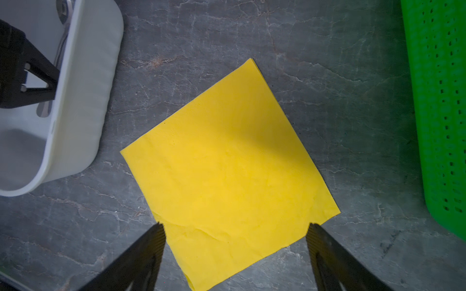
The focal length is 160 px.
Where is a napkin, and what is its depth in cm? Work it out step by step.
Location: (226, 163)
Opposite edges: (182, 107), (269, 255)
Apparent size = √((269 - 182)² + (255 - 107)²) = 172 px
Real size ≈ 19.9 cm
Distance = focal length × real size / apparent size = 160 × 19.9 / 172 = 18.5 cm
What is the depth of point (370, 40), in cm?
18.4
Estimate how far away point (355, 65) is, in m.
0.186
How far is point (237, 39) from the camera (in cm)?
20.1
